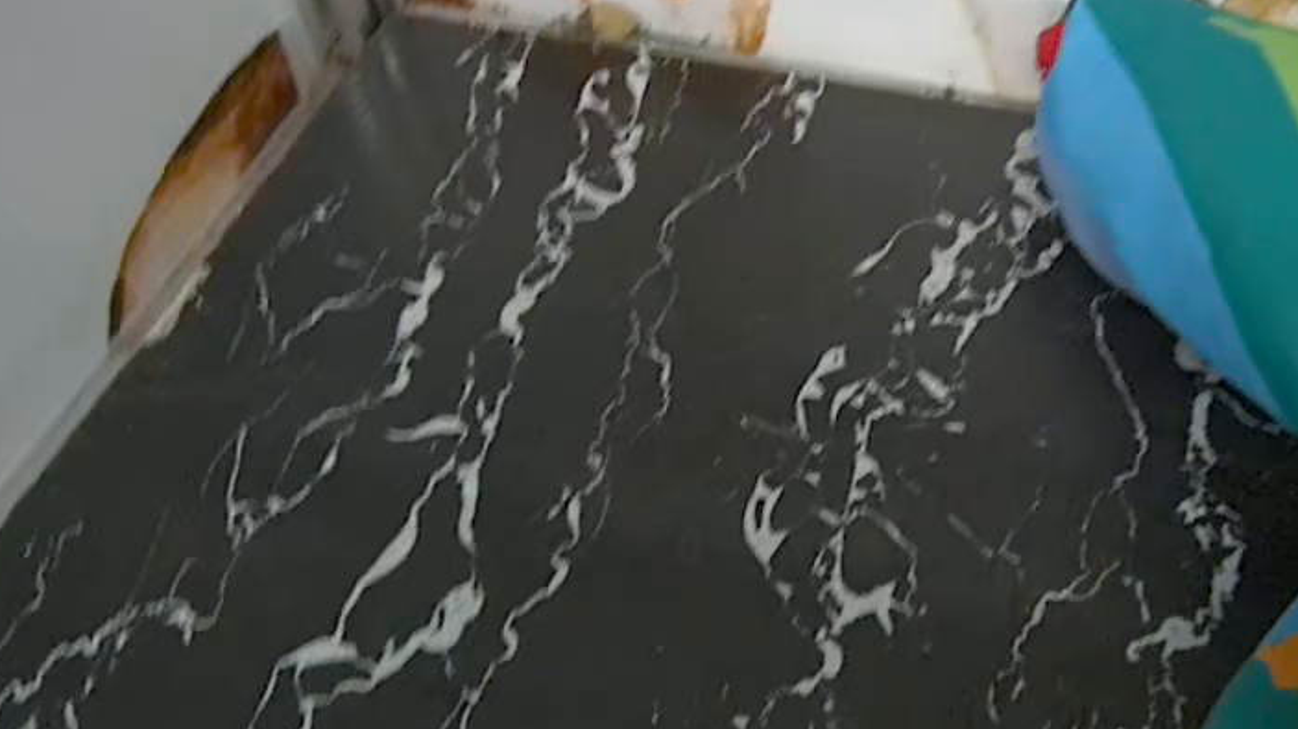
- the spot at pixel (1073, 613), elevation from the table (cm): 0.0
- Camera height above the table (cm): 28.9
